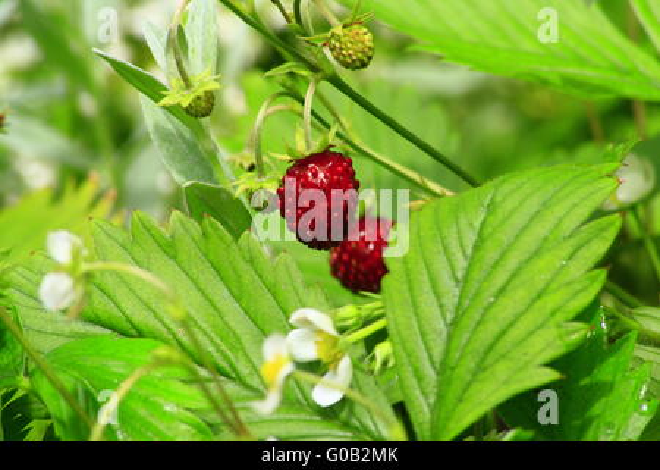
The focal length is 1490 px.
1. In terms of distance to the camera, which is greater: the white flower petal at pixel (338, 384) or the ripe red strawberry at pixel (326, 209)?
the ripe red strawberry
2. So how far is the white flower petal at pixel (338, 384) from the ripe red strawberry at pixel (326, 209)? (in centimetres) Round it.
5 cm
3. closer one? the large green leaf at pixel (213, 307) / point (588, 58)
the large green leaf at pixel (213, 307)
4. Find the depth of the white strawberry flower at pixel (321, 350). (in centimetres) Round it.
20 cm
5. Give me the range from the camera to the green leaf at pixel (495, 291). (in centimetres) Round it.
19 cm
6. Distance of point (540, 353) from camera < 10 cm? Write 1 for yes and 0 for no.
0
